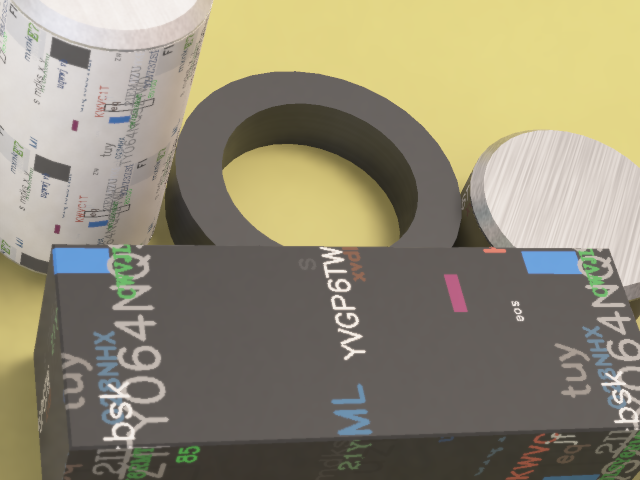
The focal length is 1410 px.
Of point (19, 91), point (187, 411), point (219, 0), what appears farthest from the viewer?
point (219, 0)

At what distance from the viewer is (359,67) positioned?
608 millimetres

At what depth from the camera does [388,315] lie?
44.6 centimetres

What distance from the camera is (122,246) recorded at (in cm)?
43.7

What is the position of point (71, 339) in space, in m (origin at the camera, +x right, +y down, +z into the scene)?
(-0.072, 0.029, 0.411)

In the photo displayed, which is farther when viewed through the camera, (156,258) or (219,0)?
(219,0)

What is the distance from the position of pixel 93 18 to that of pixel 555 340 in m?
0.18

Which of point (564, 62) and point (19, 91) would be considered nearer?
point (19, 91)

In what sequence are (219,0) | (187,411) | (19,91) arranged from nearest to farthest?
(187,411) < (19,91) < (219,0)

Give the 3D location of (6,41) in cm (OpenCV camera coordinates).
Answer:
(-9.5, -6.0, 42.7)

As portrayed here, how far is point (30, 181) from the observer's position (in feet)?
1.51

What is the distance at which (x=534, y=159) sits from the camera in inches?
21.59

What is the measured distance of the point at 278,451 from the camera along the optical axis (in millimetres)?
412

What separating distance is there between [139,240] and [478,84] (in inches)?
7.54

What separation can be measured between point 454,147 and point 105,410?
242 mm

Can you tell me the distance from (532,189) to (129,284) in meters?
0.18

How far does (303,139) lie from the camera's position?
568 mm

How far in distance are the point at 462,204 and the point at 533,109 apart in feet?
0.32

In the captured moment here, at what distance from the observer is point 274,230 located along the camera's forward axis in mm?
540

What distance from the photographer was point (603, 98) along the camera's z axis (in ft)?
2.08

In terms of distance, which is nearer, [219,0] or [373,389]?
[373,389]

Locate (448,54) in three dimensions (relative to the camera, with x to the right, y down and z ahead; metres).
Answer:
(0.057, -0.083, 0.628)

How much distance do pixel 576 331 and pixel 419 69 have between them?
191 mm
